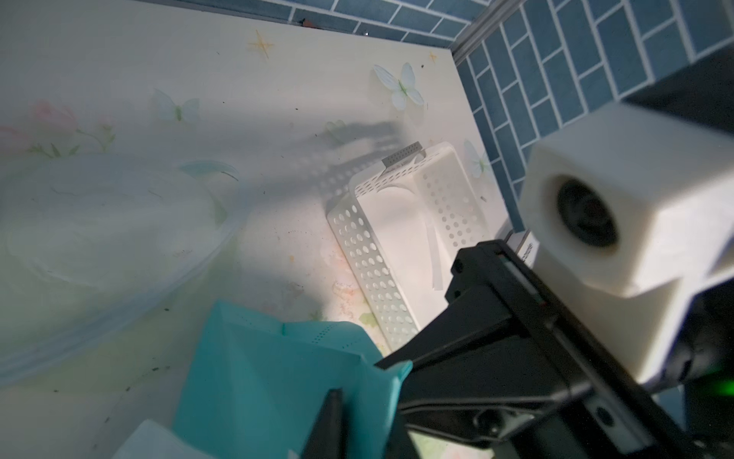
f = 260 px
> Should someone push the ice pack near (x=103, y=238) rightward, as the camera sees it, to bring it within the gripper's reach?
Yes
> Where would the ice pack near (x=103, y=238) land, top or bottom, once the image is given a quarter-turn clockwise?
Top
